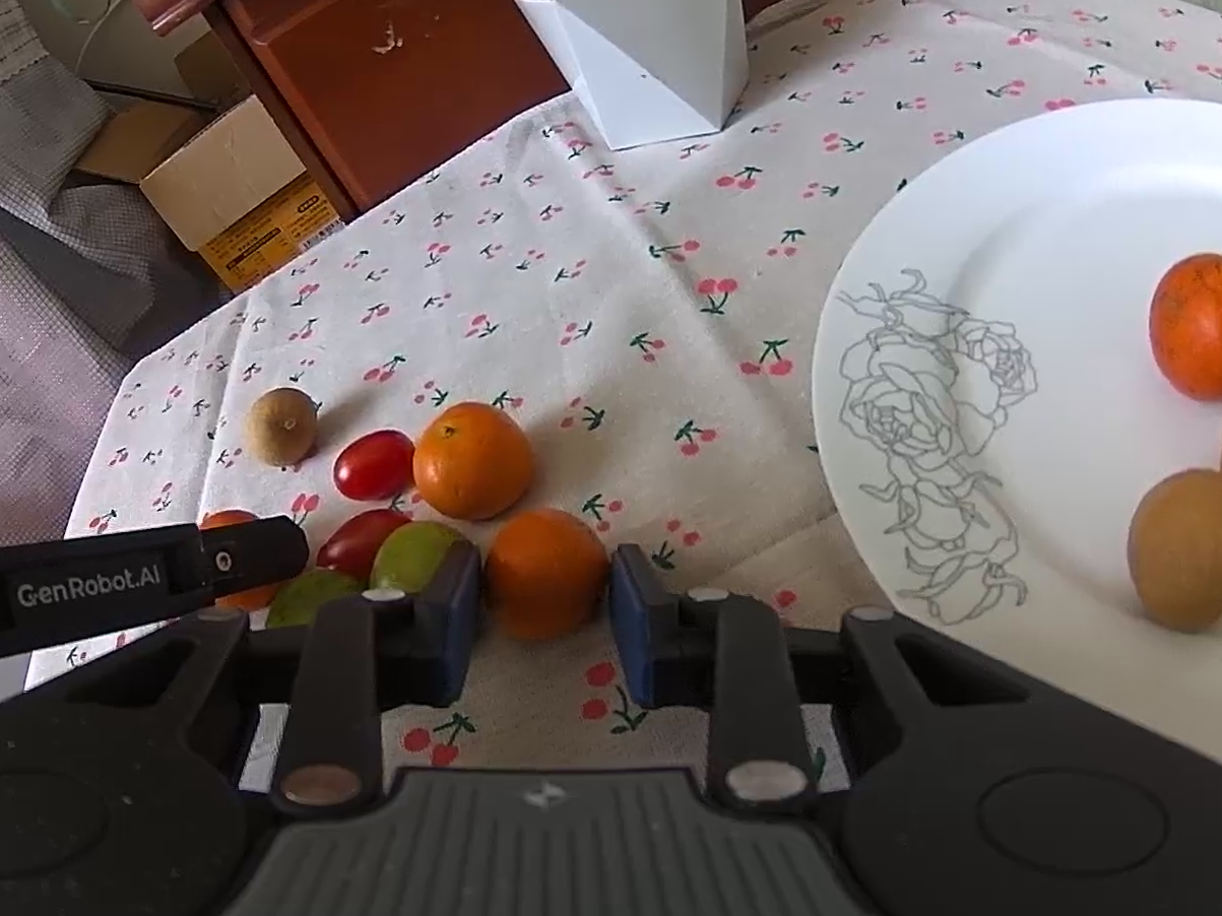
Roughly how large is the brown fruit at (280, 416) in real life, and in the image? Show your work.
Physical size ~ 2.7 cm
Edge pixels: (280, 389), (280, 465)
Apparent size = 465 - 389 = 76 px
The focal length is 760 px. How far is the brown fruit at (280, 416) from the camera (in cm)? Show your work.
Depth = focal length * physical size / apparent size = 760 * 2.7 / 76 = 27.0 cm
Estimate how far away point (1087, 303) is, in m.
0.154
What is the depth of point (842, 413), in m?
0.159
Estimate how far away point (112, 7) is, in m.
0.627
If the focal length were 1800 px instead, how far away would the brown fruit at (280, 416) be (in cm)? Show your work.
Depth = focal length * physical size / apparent size = 1800 * 2.7 / 76 = 63.9 cm
